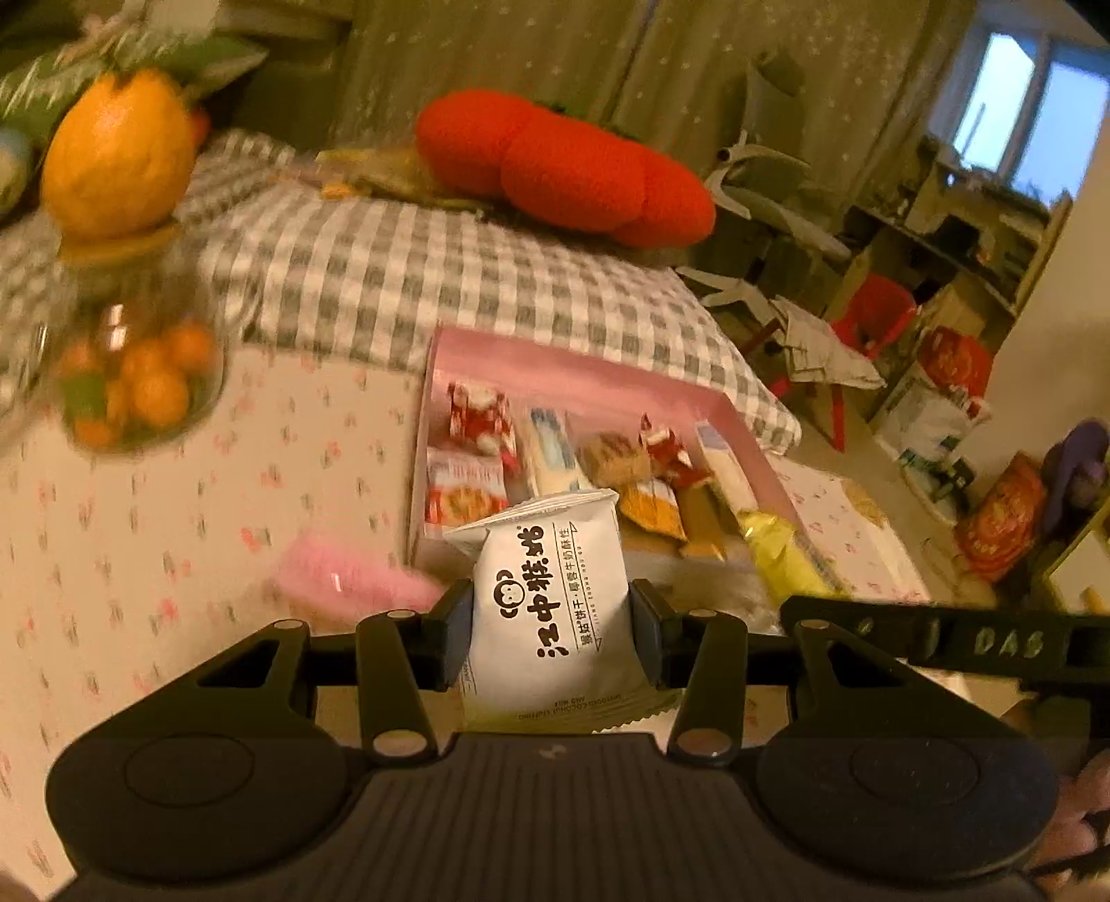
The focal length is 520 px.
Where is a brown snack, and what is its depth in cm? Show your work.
Pixel: (610, 461)
Edges: (582, 467), (646, 451)
Apparent size = √((646 - 582)² + (467 - 451)²) = 66 px
Real size ≈ 4.4 cm
Distance = focal length × real size / apparent size = 520 × 4.4 / 66 = 34.7 cm
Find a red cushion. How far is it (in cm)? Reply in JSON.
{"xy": [468, 130], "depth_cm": 42.5}
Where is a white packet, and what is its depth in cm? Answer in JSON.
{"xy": [553, 662], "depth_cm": 13.4}
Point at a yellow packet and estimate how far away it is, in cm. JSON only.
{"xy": [788, 562], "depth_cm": 19.2}
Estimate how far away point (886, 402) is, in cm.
155.4
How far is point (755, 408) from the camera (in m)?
0.471
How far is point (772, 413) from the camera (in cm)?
48.1
